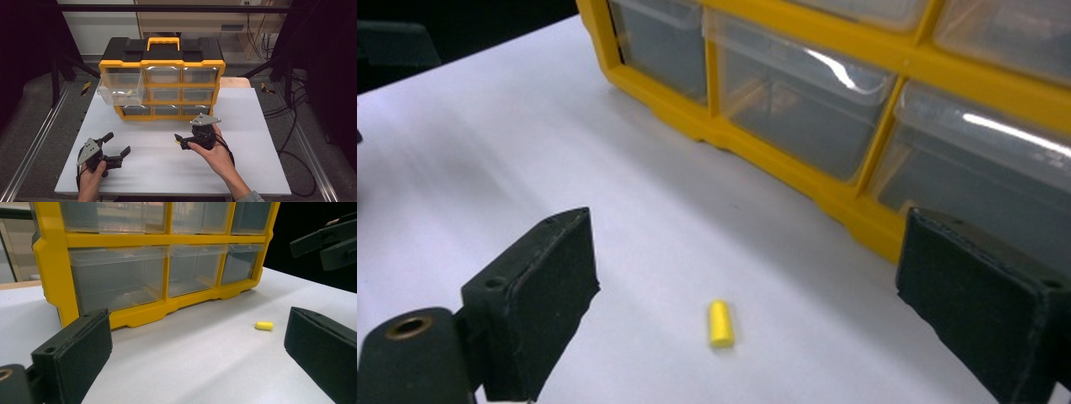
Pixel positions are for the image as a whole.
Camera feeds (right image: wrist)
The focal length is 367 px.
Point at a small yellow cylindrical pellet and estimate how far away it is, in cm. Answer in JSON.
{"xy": [720, 324], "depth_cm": 18.6}
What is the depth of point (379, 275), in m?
0.224
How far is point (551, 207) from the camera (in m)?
0.255
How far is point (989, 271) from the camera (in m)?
0.070
